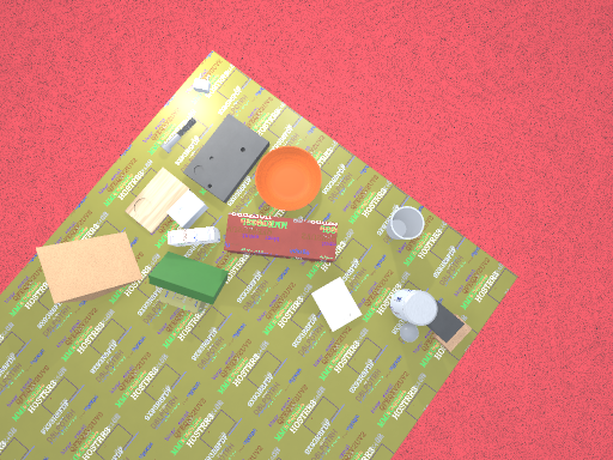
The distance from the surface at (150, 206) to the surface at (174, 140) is 16.1 centimeters.
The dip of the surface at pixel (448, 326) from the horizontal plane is 25°.
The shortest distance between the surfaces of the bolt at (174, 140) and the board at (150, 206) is 3.4 centimeters.
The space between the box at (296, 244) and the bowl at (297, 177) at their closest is 2.5 centimeters.
